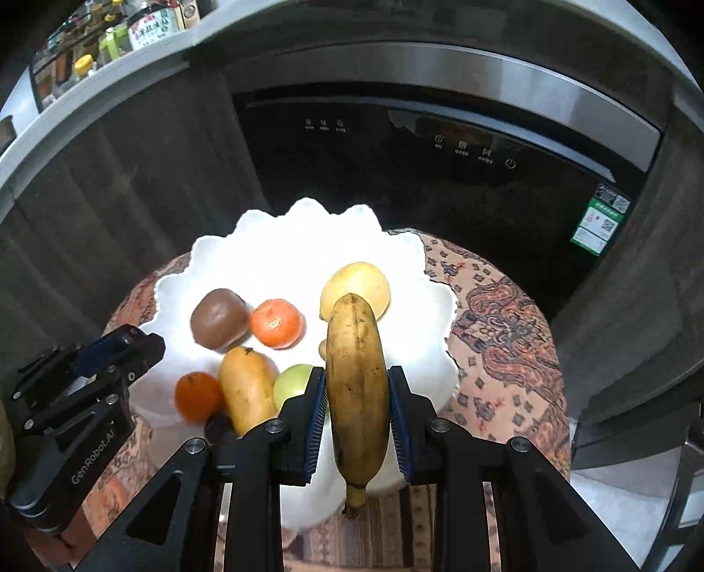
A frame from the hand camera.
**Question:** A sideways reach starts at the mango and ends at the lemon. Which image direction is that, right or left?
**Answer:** right

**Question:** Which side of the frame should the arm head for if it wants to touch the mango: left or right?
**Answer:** left

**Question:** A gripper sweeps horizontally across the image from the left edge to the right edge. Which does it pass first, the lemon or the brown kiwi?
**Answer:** the brown kiwi

